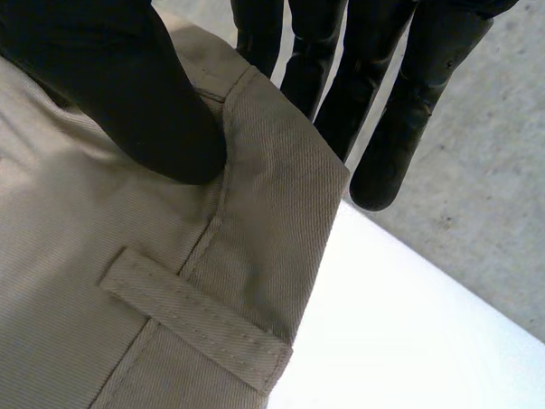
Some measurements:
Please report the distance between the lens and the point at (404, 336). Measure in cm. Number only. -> 36.6
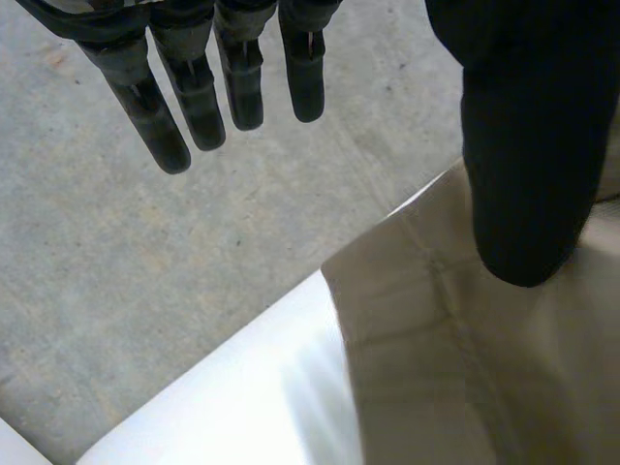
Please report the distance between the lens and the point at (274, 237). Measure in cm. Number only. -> 53.7
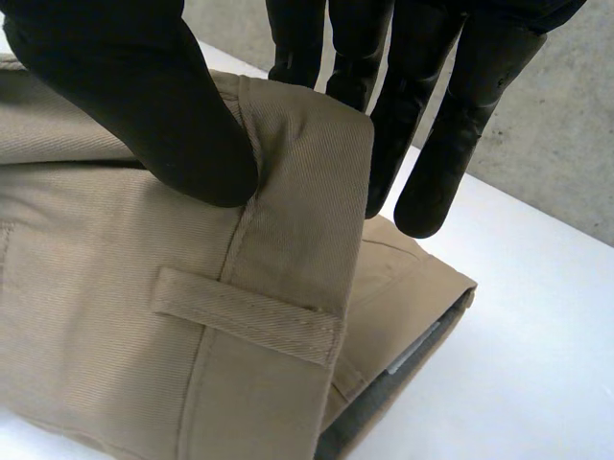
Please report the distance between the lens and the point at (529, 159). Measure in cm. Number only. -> 57.3
